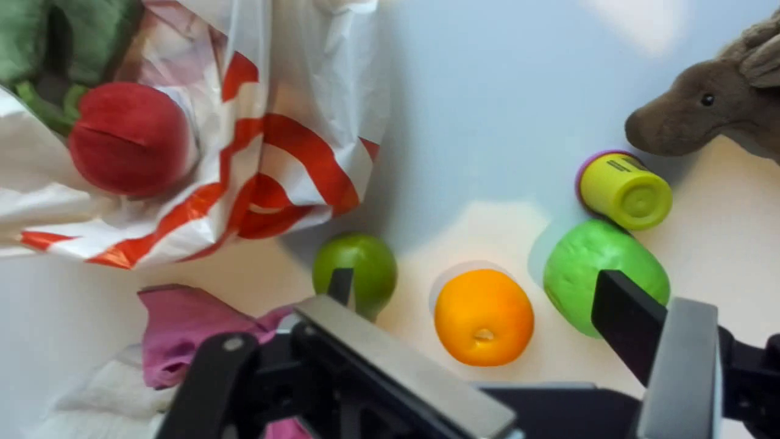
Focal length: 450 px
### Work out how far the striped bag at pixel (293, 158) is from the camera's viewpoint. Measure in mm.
309 millimetres

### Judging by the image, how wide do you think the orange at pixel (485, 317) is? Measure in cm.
7.6 centimetres

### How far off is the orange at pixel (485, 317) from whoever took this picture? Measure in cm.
32.7 centimetres

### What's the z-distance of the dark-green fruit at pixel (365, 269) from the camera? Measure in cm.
32.3 centimetres

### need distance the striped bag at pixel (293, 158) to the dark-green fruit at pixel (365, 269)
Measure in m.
0.093 metres

